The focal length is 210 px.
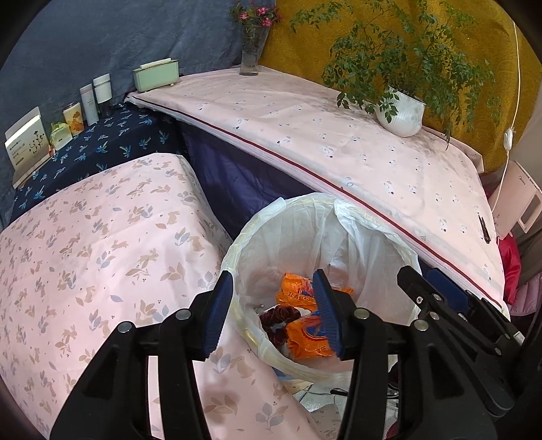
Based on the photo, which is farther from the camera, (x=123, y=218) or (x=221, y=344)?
(x=123, y=218)

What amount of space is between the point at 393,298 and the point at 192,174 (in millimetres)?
462

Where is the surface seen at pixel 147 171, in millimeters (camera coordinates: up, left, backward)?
(93, 239, -343)

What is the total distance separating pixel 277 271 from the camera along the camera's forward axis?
0.403m

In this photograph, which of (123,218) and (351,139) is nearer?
(123,218)

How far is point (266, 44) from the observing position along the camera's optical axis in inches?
32.70

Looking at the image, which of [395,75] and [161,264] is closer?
[161,264]

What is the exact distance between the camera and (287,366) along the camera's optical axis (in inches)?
6.18

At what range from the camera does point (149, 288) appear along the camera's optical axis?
204mm

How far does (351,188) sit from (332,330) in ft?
0.881

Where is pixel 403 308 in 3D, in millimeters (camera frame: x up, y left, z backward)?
(-120, -178, -221)

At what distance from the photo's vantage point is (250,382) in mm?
152

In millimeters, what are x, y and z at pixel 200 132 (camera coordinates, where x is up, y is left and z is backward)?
(317, 258, -677)

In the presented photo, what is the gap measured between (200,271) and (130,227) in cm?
13.5

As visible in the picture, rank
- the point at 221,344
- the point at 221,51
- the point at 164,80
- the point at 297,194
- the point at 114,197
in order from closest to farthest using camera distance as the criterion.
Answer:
1. the point at 221,344
2. the point at 114,197
3. the point at 297,194
4. the point at 164,80
5. the point at 221,51

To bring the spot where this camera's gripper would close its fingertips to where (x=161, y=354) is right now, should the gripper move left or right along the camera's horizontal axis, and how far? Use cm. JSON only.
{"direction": "left", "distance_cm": 3.6}

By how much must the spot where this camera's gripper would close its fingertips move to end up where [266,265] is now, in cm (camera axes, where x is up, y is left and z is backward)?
(-4.7, 0.9, -23.4)

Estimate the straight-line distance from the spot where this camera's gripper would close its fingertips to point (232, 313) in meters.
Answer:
0.091

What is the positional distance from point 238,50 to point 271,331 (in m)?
1.291

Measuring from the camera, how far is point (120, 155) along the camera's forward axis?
0.543 metres

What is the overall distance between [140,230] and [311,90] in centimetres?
80.7

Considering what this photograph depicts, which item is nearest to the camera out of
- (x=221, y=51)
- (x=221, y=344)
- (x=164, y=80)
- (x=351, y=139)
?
(x=221, y=344)

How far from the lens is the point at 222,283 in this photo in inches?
4.03

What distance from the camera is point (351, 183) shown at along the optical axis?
0.309 metres

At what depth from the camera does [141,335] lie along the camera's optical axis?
0.064m

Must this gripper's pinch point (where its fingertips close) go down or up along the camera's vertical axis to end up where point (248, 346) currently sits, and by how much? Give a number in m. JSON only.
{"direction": "down", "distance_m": 0.089}

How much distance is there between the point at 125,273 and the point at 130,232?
0.214ft
